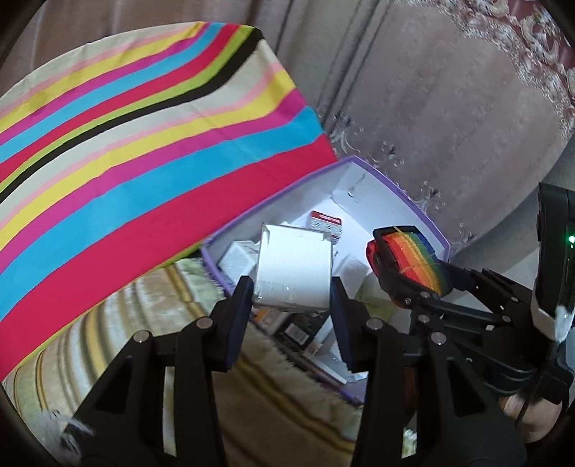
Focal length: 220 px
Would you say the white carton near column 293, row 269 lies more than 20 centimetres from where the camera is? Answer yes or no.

no

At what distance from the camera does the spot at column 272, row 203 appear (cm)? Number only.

26.7

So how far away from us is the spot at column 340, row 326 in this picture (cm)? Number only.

8.8

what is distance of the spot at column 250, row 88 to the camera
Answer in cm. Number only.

38.3

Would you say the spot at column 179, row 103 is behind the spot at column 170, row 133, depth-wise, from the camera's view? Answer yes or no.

yes

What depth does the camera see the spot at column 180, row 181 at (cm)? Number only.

24.0

